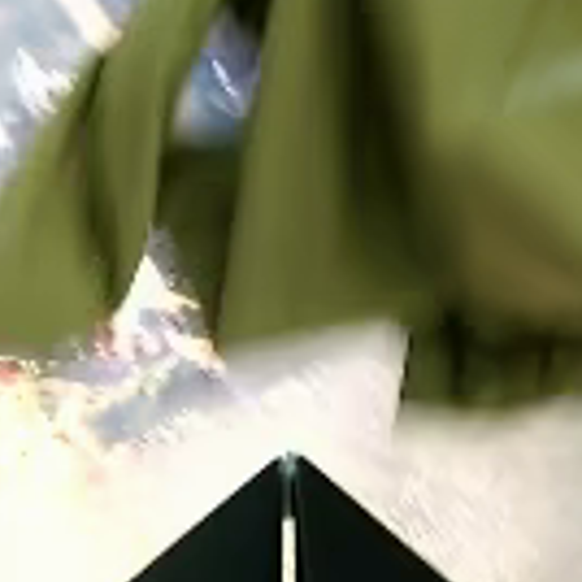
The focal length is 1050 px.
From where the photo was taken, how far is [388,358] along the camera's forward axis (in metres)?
0.668

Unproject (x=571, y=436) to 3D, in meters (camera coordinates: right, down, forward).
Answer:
(0.185, 0.096, 0.689)

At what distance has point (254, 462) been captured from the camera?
0.610 metres

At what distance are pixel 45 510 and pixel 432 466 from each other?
0.781ft

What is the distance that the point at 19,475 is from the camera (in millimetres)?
562

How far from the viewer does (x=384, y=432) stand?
2.120 ft

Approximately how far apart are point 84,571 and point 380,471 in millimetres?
189

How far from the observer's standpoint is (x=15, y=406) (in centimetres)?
57.6

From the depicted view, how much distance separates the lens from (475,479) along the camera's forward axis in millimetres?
653

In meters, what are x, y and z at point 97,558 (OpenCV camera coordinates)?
(-0.105, 0.145, 0.558)

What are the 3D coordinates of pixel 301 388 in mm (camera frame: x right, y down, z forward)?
(7, 60, 639)

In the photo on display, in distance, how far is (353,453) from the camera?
63.3cm

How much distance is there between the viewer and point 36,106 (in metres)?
0.656

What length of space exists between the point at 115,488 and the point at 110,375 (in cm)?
6.6

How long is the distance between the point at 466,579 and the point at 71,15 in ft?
1.446

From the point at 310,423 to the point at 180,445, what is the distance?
8.3cm

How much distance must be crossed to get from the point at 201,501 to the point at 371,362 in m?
0.145

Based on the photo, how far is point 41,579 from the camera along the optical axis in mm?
544
